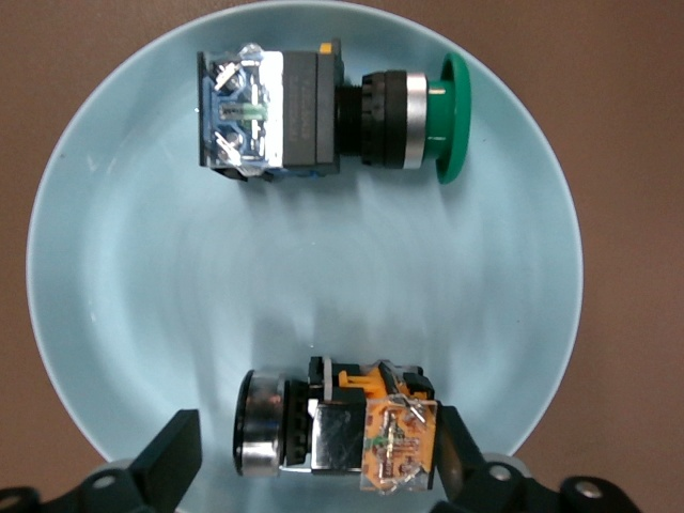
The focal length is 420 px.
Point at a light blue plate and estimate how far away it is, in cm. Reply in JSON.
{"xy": [139, 289], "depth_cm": 15.4}
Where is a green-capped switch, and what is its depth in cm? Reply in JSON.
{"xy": [322, 113], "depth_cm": 11.8}
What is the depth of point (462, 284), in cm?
15.5
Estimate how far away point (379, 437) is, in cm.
13.7
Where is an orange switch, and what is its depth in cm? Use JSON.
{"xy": [337, 432], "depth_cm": 13.5}
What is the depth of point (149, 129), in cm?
14.1
